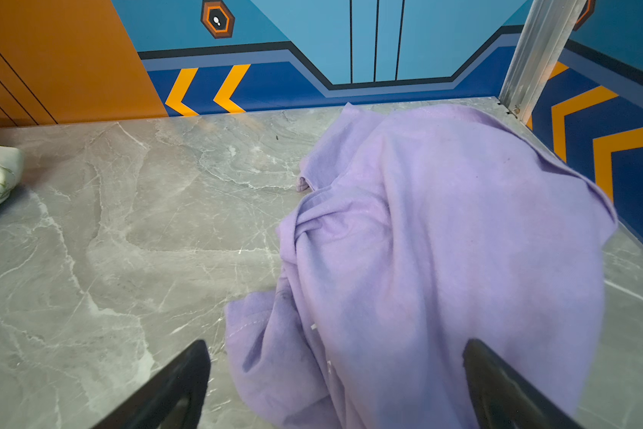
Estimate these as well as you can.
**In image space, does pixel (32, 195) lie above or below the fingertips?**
above

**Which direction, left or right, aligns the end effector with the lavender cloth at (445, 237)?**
right

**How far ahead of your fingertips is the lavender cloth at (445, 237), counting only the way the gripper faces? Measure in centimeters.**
8.0

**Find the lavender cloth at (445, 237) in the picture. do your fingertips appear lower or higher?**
lower

